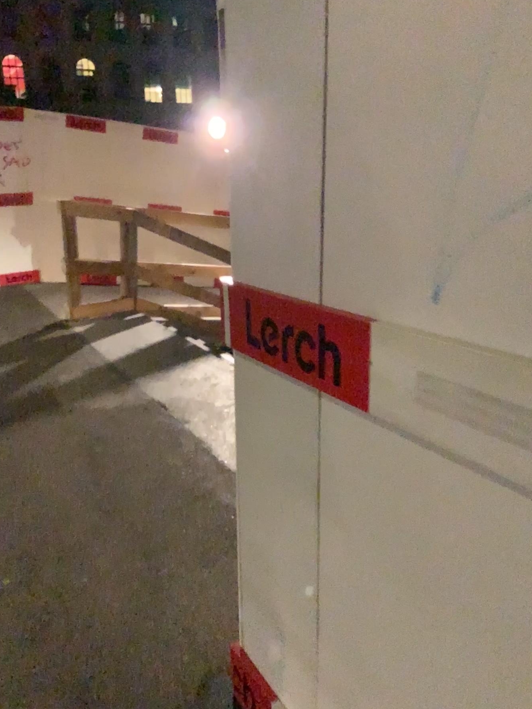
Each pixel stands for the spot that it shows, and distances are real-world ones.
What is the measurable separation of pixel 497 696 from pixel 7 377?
4.13 m

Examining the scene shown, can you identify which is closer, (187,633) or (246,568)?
(246,568)

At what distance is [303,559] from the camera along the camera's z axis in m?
1.30

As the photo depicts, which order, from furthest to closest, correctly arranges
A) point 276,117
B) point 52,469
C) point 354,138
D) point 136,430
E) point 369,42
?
point 136,430
point 52,469
point 276,117
point 354,138
point 369,42

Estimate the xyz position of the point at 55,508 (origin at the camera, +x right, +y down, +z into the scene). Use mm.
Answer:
(-879, 644, 2673)

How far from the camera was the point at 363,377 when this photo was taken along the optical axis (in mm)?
1030

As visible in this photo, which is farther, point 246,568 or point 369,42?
point 246,568

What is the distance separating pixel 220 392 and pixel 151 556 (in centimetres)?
176

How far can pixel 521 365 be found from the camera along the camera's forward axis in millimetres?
726

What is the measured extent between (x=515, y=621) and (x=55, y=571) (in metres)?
1.85

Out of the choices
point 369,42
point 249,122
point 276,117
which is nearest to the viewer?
point 369,42

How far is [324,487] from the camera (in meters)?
1.18

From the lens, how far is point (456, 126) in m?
0.78

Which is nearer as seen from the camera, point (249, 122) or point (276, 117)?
point (276, 117)

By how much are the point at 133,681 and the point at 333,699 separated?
2.42 ft

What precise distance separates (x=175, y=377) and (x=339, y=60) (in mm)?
3462

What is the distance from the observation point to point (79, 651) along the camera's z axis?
1.88m

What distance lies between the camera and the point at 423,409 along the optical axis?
2.42 ft

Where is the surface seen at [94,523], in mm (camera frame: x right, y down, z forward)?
(-685, 674, 2552)

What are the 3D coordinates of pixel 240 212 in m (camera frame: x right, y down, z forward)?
(-0.05, -0.29, 1.32)

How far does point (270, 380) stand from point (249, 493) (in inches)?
12.9

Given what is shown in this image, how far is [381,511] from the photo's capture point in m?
1.02

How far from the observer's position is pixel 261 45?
45.2 inches
